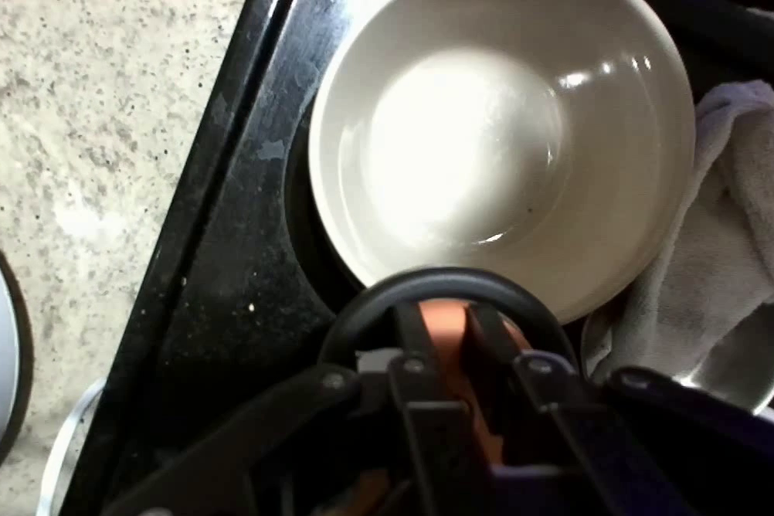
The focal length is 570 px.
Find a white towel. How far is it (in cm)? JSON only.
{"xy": [741, 259], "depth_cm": 27.7}
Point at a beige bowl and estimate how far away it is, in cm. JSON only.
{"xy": [501, 137], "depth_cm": 30.0}
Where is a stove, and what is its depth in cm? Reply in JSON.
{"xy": [247, 288], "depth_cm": 34.0}
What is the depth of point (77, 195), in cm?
36.6
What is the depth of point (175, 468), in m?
0.094
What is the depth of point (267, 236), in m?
0.335
